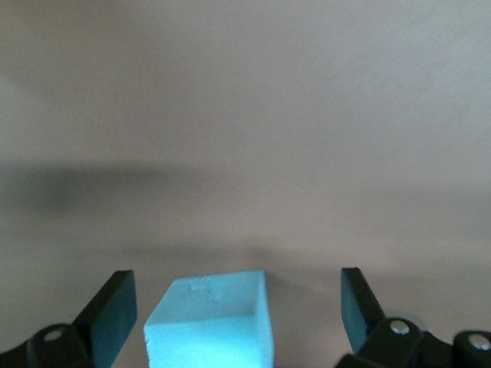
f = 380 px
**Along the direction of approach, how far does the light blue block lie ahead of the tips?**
28mm

